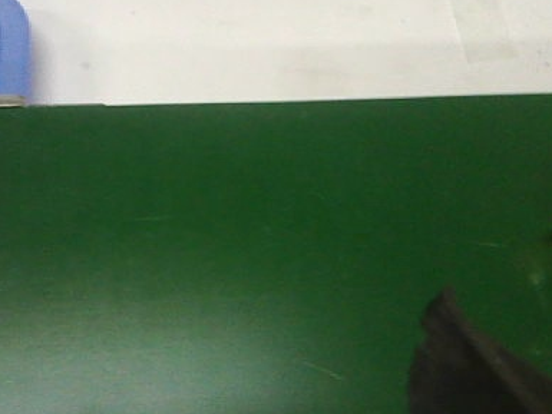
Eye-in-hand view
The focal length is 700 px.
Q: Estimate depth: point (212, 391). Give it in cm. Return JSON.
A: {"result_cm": 25.6}
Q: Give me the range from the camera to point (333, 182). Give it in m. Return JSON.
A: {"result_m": 0.294}
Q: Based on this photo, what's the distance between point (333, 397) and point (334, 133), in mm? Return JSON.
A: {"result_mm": 109}
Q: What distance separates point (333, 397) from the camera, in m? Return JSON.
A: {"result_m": 0.262}
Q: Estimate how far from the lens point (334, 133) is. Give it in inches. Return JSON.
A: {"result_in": 11.9}
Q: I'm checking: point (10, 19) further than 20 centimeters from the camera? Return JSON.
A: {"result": true}
